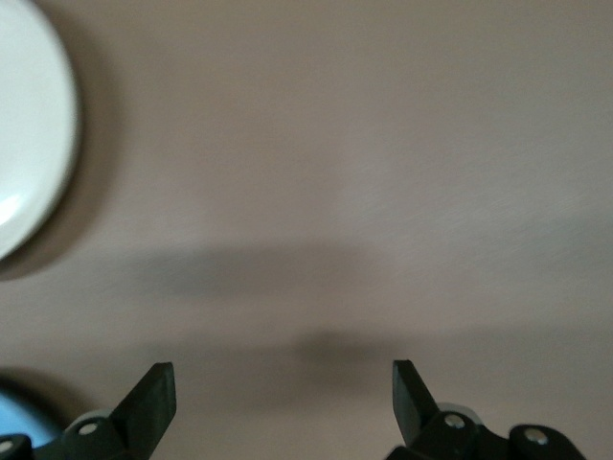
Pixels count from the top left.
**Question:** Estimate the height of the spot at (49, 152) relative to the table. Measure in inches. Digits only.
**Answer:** 0.9

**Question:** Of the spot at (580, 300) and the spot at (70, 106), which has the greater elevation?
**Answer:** spot at (70, 106)

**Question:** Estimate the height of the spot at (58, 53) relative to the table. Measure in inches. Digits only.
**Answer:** 1.0

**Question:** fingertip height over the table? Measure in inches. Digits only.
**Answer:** 2.4

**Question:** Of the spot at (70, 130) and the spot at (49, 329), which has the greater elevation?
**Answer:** spot at (70, 130)

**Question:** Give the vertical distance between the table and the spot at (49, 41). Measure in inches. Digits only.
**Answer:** 1.1

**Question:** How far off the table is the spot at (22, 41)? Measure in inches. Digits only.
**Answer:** 1.0

